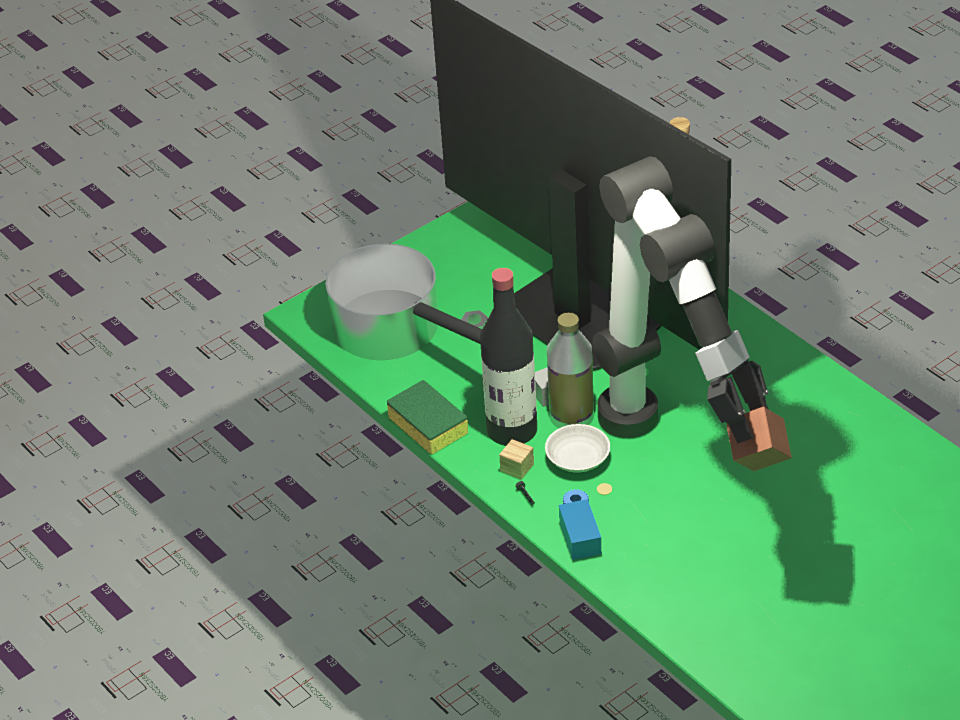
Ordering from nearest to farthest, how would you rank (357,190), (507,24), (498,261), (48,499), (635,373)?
(635,373) < (498,261) < (48,499) < (357,190) < (507,24)

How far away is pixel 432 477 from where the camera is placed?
14.385 feet

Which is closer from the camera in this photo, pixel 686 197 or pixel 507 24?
pixel 686 197

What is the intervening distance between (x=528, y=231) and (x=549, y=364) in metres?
0.316

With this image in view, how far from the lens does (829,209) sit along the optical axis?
490.2 centimetres

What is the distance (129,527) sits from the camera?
4332 mm

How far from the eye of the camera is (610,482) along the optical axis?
3395mm

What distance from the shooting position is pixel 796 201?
492.7 cm

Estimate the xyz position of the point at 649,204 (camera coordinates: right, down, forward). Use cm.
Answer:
(22.6, -20.7, 312.5)

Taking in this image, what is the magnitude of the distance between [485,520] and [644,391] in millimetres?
917

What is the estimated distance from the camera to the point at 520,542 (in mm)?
3349

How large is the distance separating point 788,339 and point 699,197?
42.4 cm

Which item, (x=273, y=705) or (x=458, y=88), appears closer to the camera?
(x=458, y=88)

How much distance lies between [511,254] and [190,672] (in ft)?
3.100

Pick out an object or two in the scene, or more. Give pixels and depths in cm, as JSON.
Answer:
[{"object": "pot", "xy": [387, 302], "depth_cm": 370.9}, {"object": "block", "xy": [580, 529], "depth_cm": 328.2}]

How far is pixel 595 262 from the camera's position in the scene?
11.640 feet

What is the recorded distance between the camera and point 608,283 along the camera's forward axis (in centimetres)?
355.0

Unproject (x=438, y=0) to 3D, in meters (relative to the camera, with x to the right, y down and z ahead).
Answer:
(-0.062, -0.539, 3.514)
